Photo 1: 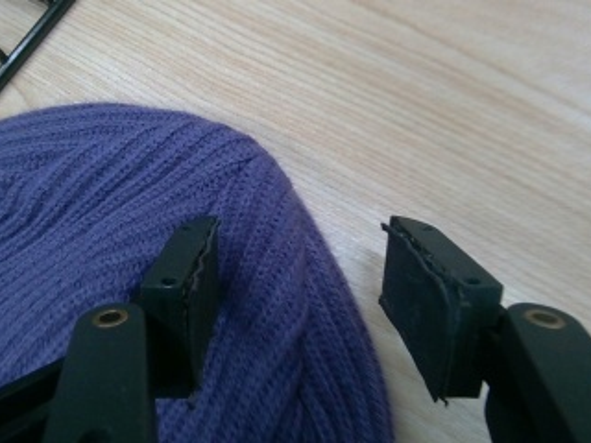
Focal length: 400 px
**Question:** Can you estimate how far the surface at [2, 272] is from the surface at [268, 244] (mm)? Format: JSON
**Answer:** {"answer_mm": 80}

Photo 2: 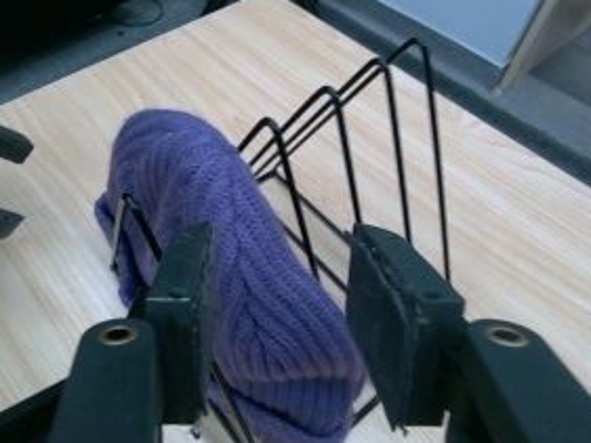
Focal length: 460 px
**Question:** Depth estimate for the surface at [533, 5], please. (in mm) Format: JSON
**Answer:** {"answer_mm": 1253}

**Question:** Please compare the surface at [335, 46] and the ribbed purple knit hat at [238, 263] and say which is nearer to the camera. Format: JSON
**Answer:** {"answer": "ribbed purple knit hat at [238, 263]"}

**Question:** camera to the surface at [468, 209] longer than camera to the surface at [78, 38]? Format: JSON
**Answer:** {"answer": false}

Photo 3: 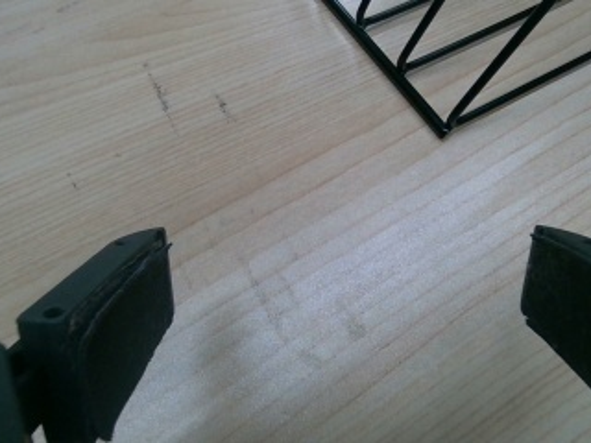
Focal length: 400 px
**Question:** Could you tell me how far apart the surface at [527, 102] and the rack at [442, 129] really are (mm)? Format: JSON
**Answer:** {"answer_mm": 41}

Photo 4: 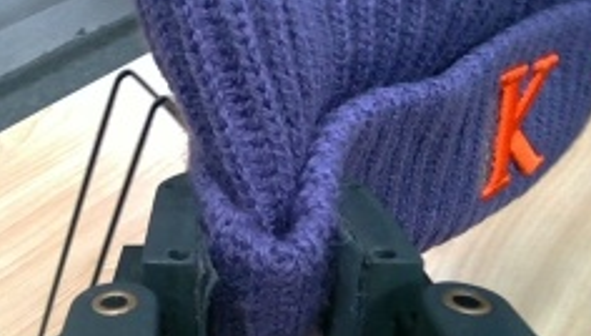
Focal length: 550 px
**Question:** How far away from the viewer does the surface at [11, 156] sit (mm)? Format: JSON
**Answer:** {"answer_mm": 426}

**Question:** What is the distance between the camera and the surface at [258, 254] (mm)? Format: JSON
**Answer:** {"answer_mm": 82}

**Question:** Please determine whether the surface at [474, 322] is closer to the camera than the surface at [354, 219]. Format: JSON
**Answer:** {"answer": true}

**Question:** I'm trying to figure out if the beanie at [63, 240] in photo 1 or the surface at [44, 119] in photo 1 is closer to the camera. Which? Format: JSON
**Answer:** {"answer": "beanie at [63, 240] in photo 1"}

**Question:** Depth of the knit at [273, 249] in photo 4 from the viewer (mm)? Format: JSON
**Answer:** {"answer_mm": 82}

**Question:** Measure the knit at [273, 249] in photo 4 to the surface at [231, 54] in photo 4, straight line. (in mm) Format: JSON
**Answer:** {"answer_mm": 29}

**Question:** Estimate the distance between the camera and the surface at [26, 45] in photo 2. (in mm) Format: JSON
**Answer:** {"answer_mm": 1272}

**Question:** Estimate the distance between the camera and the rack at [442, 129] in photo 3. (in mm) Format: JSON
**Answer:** {"answer_mm": 152}

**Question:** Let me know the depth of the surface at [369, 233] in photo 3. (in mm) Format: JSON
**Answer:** {"answer_mm": 140}

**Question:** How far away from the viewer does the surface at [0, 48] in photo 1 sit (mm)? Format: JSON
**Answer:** {"answer_mm": 157}

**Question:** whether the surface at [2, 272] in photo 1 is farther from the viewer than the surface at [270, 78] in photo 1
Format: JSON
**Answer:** {"answer": false}

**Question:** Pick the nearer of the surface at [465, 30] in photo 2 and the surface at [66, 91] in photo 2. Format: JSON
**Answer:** {"answer": "surface at [66, 91] in photo 2"}

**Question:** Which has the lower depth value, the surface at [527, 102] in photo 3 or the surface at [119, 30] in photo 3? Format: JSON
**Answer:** {"answer": "surface at [527, 102] in photo 3"}

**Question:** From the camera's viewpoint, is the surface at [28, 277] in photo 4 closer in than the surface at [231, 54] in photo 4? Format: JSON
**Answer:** {"answer": false}

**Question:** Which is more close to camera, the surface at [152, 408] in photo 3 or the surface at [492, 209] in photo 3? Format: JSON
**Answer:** {"answer": "surface at [152, 408] in photo 3"}

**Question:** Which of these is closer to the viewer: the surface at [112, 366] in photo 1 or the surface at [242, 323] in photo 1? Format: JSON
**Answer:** {"answer": "surface at [112, 366] in photo 1"}

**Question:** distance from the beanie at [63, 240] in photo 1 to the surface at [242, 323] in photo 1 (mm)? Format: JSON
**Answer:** {"answer_mm": 61}

